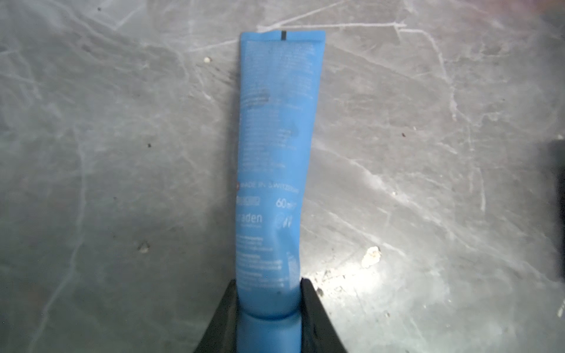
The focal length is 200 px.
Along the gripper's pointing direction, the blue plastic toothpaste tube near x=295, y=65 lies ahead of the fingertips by 4.5 cm.
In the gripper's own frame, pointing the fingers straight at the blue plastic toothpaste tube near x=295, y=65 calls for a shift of 1.0 cm to the right and 9.0 cm up.
